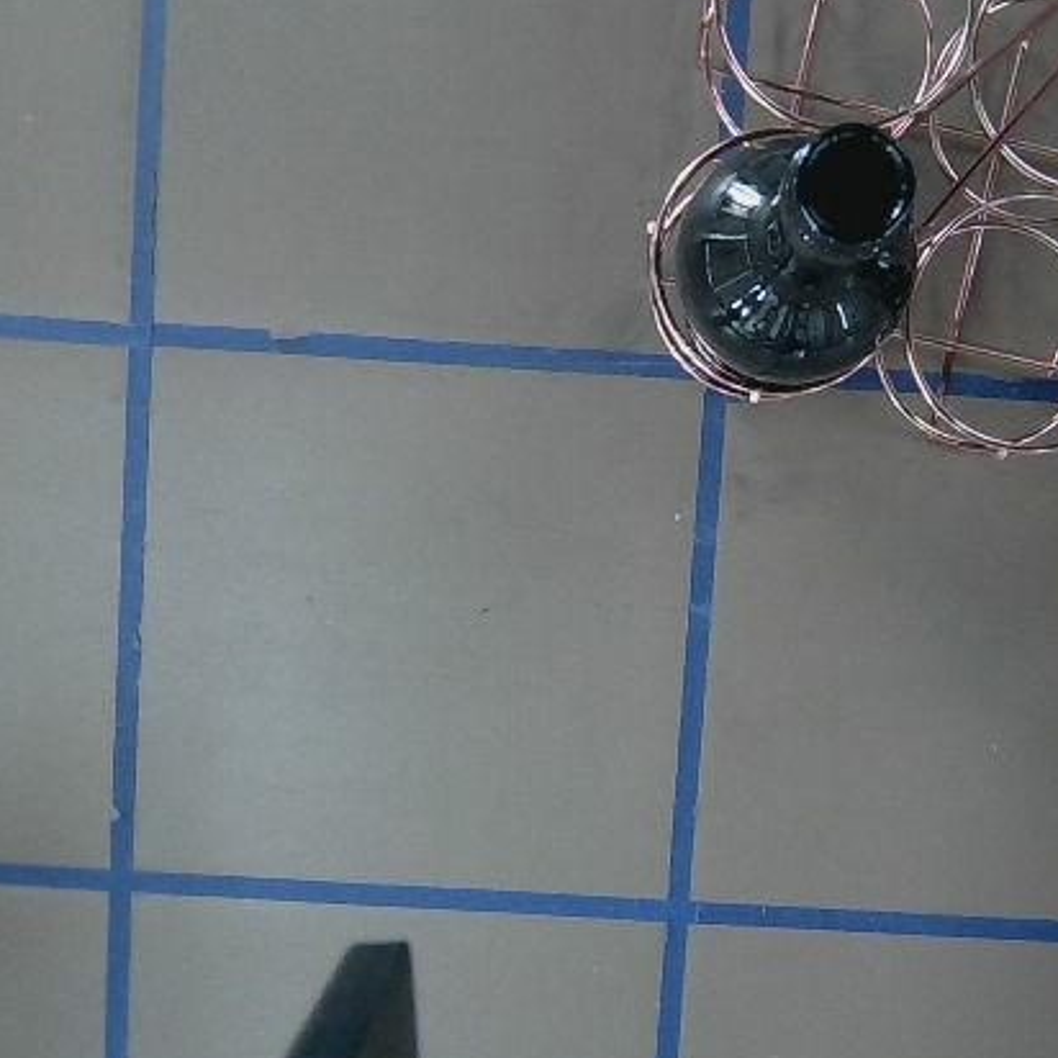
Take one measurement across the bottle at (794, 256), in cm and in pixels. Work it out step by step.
Real span ≈ 7.0 cm
Edges: (676, 260), (915, 252)
Span in the image = sqrt((915 - 676)^2 + (260 - 252)^2) = 239 px
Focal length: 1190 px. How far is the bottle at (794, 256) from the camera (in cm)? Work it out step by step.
Depth = focal length * real span / span in the image = 1190 * 7.0 / 239 = 34.9 cm
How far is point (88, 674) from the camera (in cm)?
51.4
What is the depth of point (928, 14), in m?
0.466
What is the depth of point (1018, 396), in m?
0.513
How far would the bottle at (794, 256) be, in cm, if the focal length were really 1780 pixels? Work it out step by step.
Depth = focal length * real span / span in the image = 1780 * 7.0 / 239 = 52.1 cm
